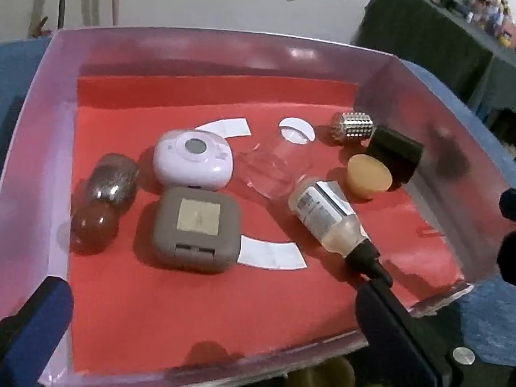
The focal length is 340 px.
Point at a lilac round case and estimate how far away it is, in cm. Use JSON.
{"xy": [192, 162], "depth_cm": 20.4}
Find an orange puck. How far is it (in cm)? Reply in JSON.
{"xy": [369, 176], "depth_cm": 23.4}
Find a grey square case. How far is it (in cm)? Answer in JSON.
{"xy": [190, 230], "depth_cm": 17.6}
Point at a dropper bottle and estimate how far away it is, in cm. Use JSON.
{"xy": [330, 215], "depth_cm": 19.2}
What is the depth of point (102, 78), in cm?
24.1
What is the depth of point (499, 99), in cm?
87.2
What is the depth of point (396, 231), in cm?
22.0
